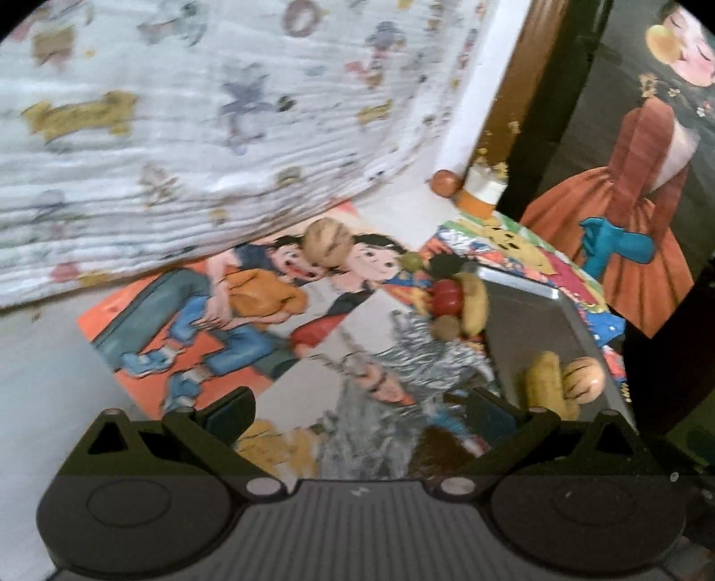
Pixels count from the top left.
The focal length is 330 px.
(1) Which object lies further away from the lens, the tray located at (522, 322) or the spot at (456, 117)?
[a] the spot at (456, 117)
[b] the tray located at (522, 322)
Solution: [a] the spot at (456, 117)
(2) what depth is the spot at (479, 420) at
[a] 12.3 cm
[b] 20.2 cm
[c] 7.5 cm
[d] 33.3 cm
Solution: [a] 12.3 cm
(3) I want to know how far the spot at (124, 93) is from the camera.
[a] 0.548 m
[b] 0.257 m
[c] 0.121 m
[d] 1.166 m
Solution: [c] 0.121 m
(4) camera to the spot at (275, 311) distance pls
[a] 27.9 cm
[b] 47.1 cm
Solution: [a] 27.9 cm
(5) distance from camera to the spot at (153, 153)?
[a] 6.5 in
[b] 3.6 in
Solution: [a] 6.5 in
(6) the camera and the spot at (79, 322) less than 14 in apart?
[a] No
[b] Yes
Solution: [b] Yes
